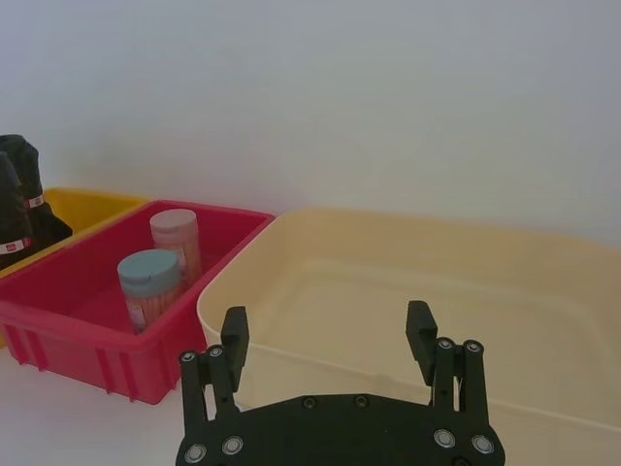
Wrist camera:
Tell me how far into the scene pixel (x=25, y=434) sits, measured from the camera. No need to be exact. Use a full sentence.

From the viewpoint of this photo, pixel (x=25, y=434) is 280 millimetres away.

Which of pixel (x=29, y=124) and pixel (x=602, y=121) is at the greater distance from the camera? Use a full sentence.

Ranking pixel (x=29, y=124) and pixel (x=602, y=121) by depth, the farther comes out as pixel (x=29, y=124).

How far away from the viewer does pixel (x=179, y=249) sit? No need to be exact. Use a full sentence.

Pixel (x=179, y=249) has a depth from the camera of 416 millimetres.

How far do you reckon pixel (x=379, y=61) is from pixel (x=179, y=249)? No need to be exact. Use a full sentence.

Measured in 3D, the distance from pixel (x=379, y=61) to pixel (x=179, y=249) is 286 millimetres.

Pixel (x=406, y=60) is how far from the camera? No need to be exact. Use a full sentence.

The depth of pixel (x=406, y=60) is 367 millimetres.

Give me the depth of pixel (x=379, y=61). No need to be exact. Use a full sentence.

The estimated depth of pixel (x=379, y=61) from the camera is 376 millimetres.

